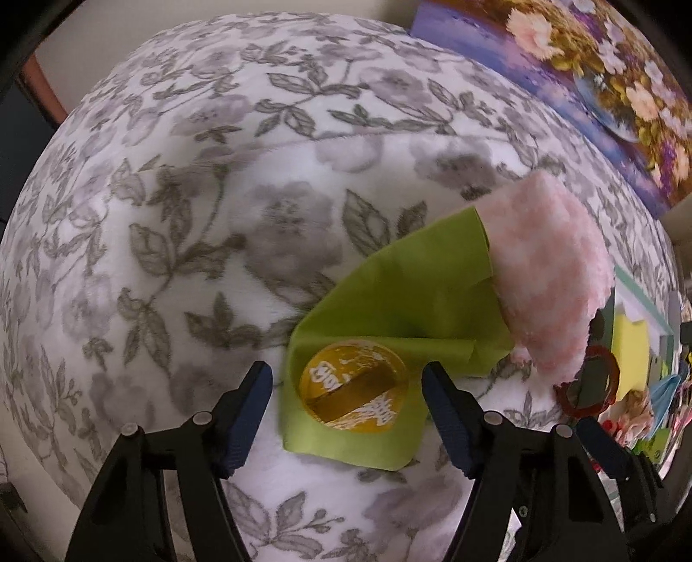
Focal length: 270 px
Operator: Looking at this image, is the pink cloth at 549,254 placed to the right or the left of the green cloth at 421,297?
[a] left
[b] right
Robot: [b] right
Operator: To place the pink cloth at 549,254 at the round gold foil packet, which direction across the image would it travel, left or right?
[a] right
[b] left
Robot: [b] left
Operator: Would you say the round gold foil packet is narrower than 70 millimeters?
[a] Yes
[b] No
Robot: [a] Yes
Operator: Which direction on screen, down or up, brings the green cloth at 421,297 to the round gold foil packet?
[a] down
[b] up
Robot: [a] down
